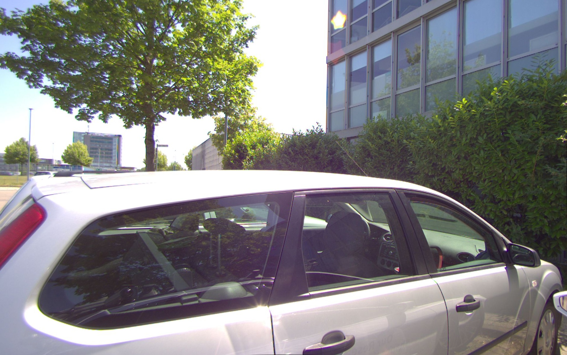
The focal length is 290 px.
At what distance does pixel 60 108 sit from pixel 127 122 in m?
2.35

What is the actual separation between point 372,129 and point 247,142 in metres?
6.23

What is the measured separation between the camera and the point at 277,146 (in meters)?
9.80

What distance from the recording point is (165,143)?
1768 centimetres

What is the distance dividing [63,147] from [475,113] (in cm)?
8995

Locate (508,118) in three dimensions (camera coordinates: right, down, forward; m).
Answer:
(3.49, -0.92, 4.55)

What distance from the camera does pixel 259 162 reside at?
38.1ft

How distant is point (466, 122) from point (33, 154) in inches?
3568

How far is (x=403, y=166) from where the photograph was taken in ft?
21.8

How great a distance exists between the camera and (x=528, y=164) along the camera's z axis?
13.9ft

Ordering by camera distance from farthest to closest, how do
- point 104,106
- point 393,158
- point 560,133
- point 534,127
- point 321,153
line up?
1. point 104,106
2. point 321,153
3. point 393,158
4. point 534,127
5. point 560,133

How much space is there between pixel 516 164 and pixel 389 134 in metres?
3.14

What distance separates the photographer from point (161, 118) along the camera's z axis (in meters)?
9.51

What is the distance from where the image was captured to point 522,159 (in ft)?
14.1

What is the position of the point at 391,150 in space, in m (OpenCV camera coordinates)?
(2.55, -0.67, 7.03)

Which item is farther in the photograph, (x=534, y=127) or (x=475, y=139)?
(x=475, y=139)

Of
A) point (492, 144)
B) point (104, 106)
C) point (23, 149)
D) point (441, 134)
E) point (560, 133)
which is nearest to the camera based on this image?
point (560, 133)

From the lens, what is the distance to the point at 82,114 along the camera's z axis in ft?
32.9

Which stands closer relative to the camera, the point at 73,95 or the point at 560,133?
the point at 560,133

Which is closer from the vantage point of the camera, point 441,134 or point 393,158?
point 441,134

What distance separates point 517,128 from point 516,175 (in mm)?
702

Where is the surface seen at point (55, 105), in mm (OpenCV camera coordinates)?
(-6968, -2150, 8797)

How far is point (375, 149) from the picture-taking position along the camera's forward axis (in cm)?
729
